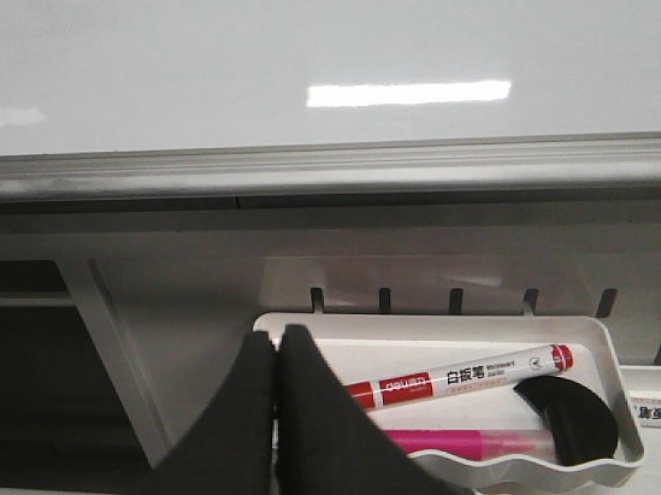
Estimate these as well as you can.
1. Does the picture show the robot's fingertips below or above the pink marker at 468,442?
The robot's fingertips appear above the pink marker at 468,442 in the picture.
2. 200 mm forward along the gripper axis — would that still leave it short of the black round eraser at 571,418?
no
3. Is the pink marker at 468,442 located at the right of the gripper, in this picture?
yes
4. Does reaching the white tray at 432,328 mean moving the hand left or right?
Right for the white tray at 432,328.
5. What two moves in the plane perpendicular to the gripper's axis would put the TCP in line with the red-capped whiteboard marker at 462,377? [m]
The alignment correction needed for the red-capped whiteboard marker at 462,377 in the gripper's frame is 0.104 m right and 0.131 m down.
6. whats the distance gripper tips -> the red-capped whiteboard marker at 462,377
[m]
Around 0.244 m to the red-capped whiteboard marker at 462,377.
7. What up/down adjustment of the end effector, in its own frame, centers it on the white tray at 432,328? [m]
In the gripper frame, the vertical correction needed to align with the white tray at 432,328 is 0.117 m down.
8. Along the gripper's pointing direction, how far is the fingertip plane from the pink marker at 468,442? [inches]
5.6 in in the pointing direction.
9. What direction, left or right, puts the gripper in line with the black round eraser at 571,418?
Right, that's it.
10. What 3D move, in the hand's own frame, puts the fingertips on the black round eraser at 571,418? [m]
In gripper coordinates, the offset from the fingertips to the black round eraser at 571,418 is 0.150 m right, 0.134 m down and 0.147 m forward.
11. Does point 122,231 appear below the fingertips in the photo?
No.
